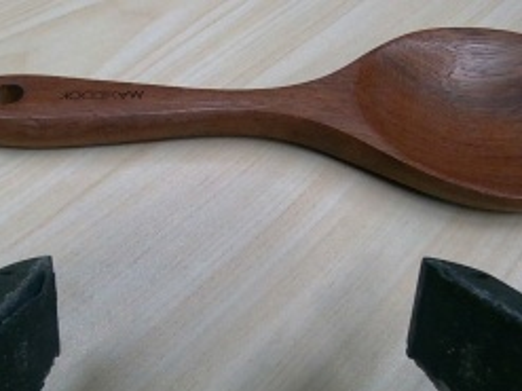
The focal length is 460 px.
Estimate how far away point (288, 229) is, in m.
0.141
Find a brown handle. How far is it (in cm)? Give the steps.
Pixel: (30, 110)
Edges: (120, 83), (120, 142)
Size in pixels = 142 - 83 = 59 px
True size: about 1.9 cm
Distance = focal length * true size / size in pixels = 460 * 1.9 / 59 = 14.8 cm
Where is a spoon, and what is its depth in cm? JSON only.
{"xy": [470, 110], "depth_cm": 16.0}
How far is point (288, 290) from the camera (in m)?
0.132
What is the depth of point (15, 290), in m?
0.077
